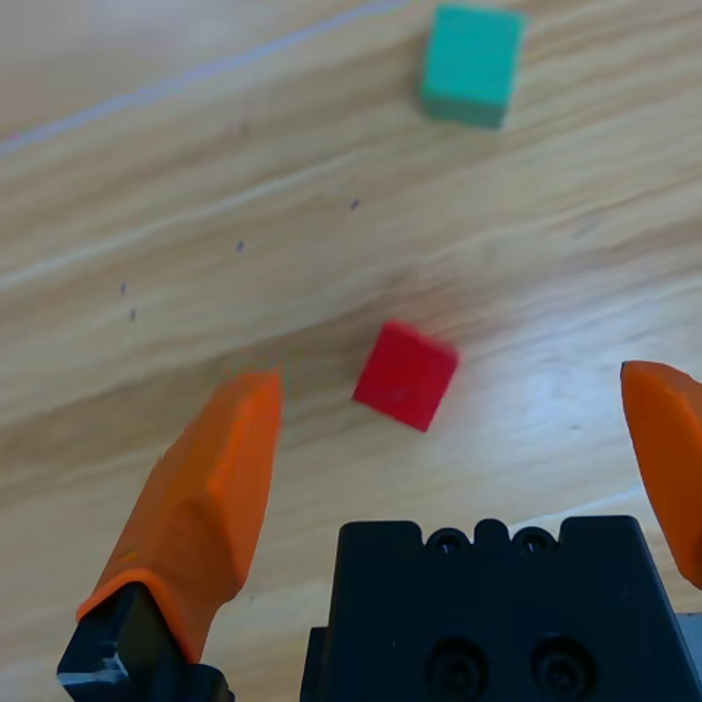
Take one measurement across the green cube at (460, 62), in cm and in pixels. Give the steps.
Physical size ≈ 4.1 cm
Edges: (424, 56), (515, 72)
Size in the image = √((515 − 424)² + (72 − 56)²) = 92 px
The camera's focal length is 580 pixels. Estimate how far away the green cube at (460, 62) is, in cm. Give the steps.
Distance from the camera = focal length × physical size / size in the image = 580 × 4.1 / 92 = 25.8 cm
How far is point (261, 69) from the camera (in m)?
0.297
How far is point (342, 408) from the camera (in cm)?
31.7
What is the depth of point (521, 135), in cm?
29.4
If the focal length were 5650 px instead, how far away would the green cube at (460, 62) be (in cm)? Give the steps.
Distance from the camera = focal length × physical size / size in the image = 5650 × 4.1 / 92 = 251.8 cm
